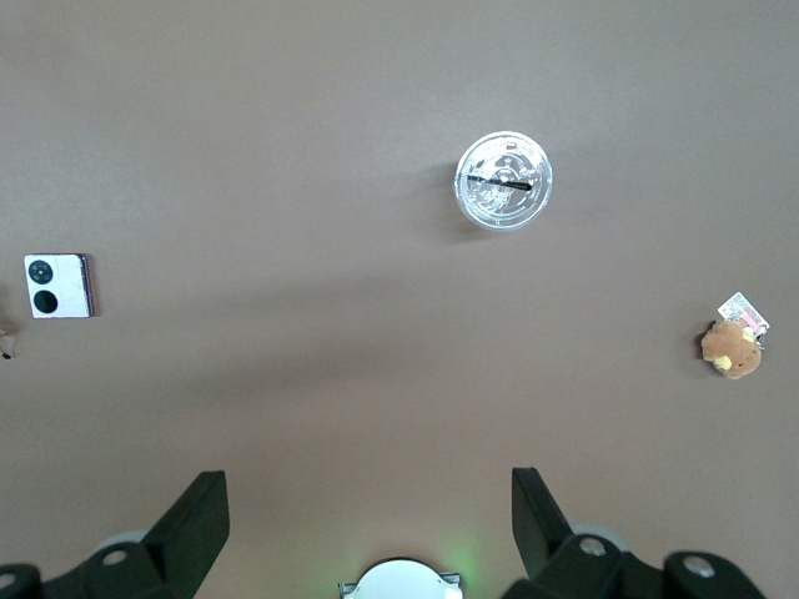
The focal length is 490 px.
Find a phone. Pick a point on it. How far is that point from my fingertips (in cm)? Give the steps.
Where the fingertips would meet: pixel (370, 477), depth ≈ 16.4 cm
Phone: pixel (59, 286), depth ≈ 63.7 cm
Forward = object depth - fingertip depth = 63.7 - 16.4 = 47.3 cm
Right of the fingertips ≈ -44.6 cm
Down from the fingertips ≈ -8.0 cm
Distance = √(forward² + right² + down²) = √(47.3² + (-44.6)² + (-8.0)²) = 65.5 cm
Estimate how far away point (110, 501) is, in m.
0.725
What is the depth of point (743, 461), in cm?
70.4
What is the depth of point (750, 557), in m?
0.738
